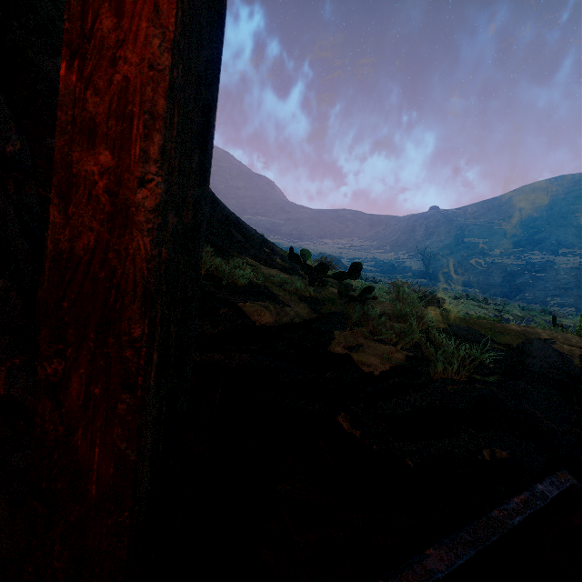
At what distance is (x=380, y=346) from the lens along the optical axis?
2.74 metres

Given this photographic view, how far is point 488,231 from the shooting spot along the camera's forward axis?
205ft

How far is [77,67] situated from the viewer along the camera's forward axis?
0.55 meters

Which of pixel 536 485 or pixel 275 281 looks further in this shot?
pixel 275 281

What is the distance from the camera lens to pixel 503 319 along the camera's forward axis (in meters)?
15.2

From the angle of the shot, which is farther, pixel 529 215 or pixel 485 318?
pixel 529 215

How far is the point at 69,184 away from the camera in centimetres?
57

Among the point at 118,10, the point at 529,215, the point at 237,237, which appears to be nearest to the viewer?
the point at 118,10

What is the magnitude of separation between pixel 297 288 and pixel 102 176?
3006 mm

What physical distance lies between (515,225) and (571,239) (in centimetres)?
1182

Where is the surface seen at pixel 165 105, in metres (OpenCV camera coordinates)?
(-0.23, -0.34, 0.54)

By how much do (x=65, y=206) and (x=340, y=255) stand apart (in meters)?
71.9

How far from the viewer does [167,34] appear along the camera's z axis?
1.73 feet

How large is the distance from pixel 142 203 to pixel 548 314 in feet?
85.7

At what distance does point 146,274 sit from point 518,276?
171ft

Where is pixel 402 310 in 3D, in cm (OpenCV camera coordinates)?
(126, 22, 330)

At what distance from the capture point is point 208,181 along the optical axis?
711mm

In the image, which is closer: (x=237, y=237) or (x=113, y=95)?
(x=113, y=95)

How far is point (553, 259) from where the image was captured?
45.3 m

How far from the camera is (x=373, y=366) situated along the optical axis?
248 cm

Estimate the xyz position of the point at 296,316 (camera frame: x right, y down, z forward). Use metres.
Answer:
(0.06, 0.25, 2.90)

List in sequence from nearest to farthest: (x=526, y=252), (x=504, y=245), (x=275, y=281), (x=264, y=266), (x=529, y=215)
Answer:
(x=275, y=281) < (x=264, y=266) < (x=526, y=252) < (x=504, y=245) < (x=529, y=215)

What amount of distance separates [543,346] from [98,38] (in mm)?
4000
